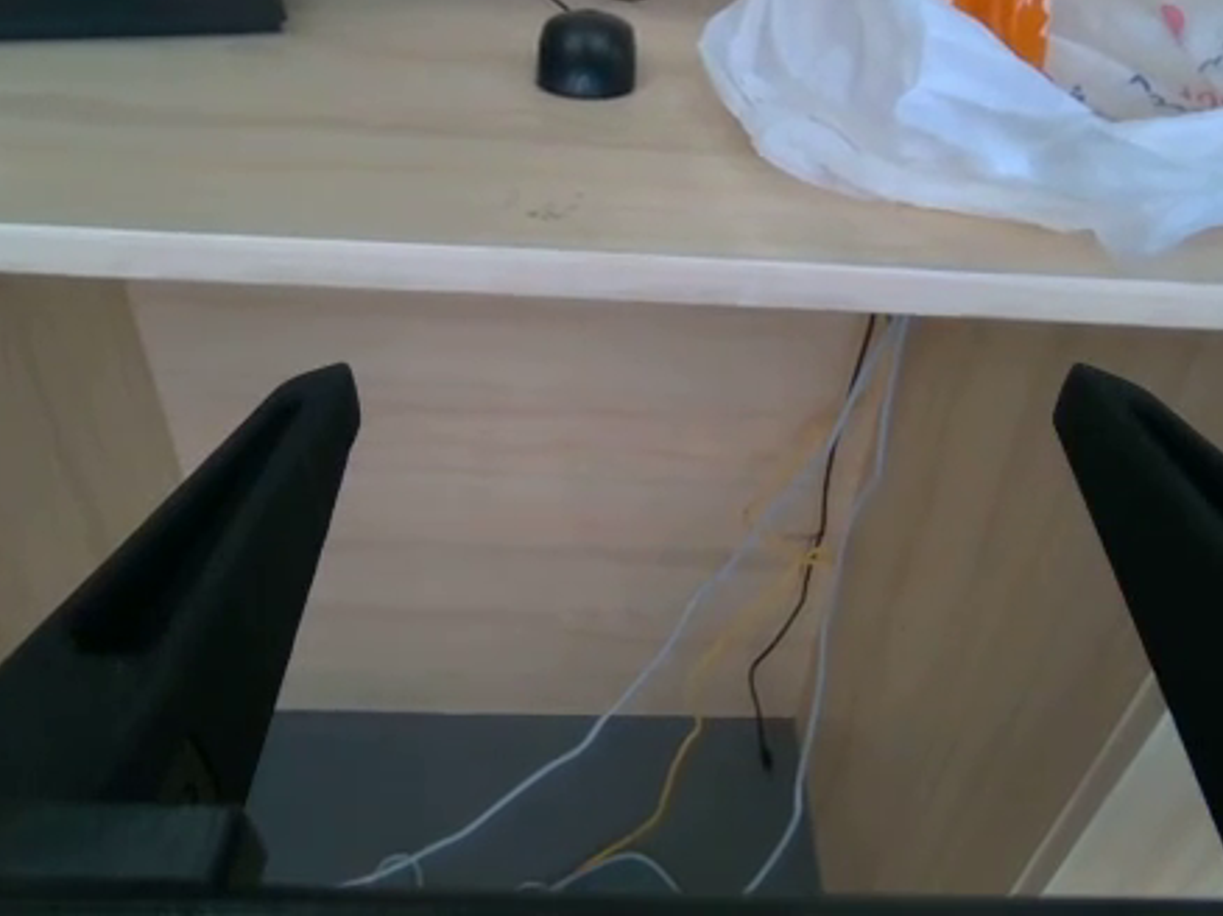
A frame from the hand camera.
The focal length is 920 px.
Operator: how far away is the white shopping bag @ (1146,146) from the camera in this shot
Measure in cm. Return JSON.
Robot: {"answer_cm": 29.3}
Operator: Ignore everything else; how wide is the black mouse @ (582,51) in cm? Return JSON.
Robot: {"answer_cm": 4.8}
